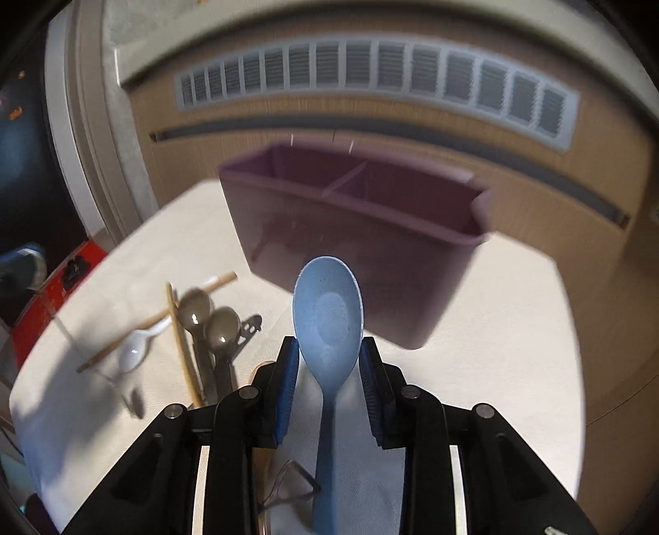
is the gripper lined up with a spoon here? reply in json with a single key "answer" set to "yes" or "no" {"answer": "yes"}
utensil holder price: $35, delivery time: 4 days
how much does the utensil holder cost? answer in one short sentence the utensil holder costs $35.
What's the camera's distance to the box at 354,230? About 13.0 centimetres.
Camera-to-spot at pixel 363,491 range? About 10.6 centimetres.
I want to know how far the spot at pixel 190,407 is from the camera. About 14.1 centimetres.
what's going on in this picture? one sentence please a black gripper is positioned around a light blue spoon over a white table, with a purple divided container and a few other spoons and sticks nearby.
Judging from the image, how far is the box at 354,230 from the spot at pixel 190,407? About 15.9 centimetres.
